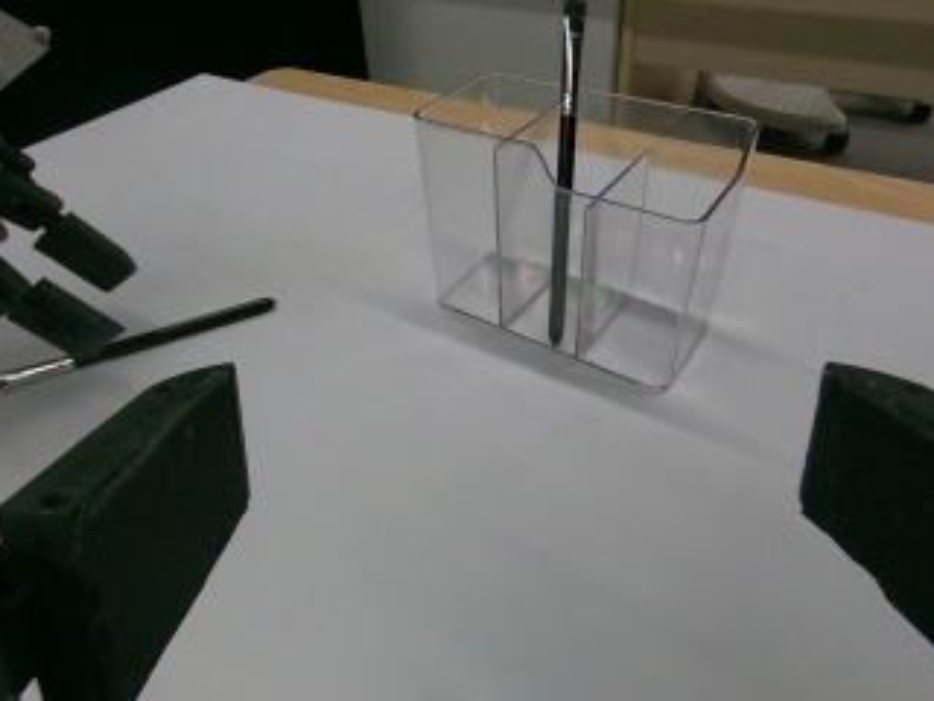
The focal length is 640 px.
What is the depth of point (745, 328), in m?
0.30
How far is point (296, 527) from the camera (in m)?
0.24
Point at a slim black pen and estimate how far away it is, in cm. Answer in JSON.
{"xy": [567, 65], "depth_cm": 27.2}
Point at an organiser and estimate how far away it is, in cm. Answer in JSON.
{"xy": [661, 153], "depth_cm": 27.2}
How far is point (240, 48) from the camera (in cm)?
145.2
